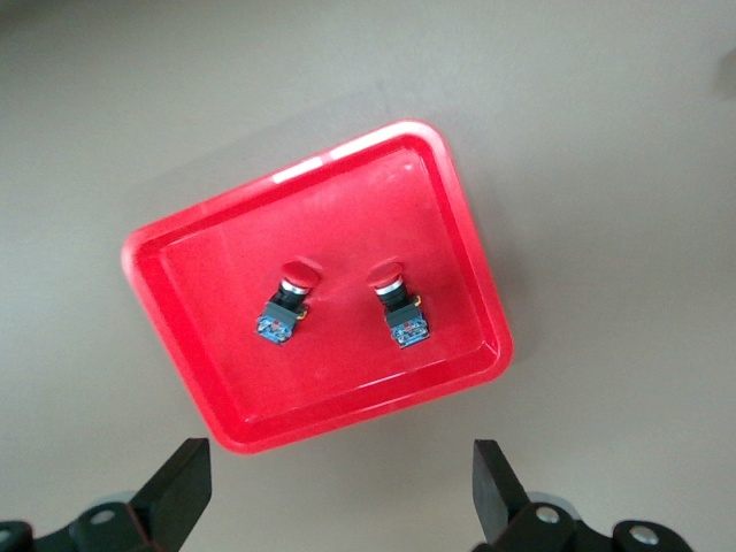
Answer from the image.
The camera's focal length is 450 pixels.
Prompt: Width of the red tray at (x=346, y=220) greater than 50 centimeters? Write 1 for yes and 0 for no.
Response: 0

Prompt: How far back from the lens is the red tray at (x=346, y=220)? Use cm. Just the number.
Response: 43.6

